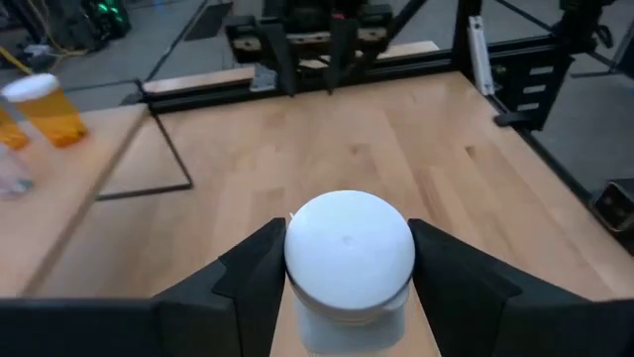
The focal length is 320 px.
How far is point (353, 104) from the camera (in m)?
0.621
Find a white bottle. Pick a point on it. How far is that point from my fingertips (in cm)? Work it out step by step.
Where the fingertips would meet: pixel (349, 237), depth: about 11.0 cm
White bottle: pixel (349, 244), depth: about 9.5 cm
Ahead = object depth - fingertip depth = 9.5 - 11.0 = -1.5 cm
Right of the fingertips: about -0.1 cm
Down from the fingertips: about -0.1 cm
Distance = sqrt(ahead^2 + right^2 + down^2) = sqrt((-1.5)^2 + (-0.1)^2 + (-0.1)^2) = 1.5 cm
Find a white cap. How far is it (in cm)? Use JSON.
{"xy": [36, 85], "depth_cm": 31.5}
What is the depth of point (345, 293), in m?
0.089
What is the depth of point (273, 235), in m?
0.092
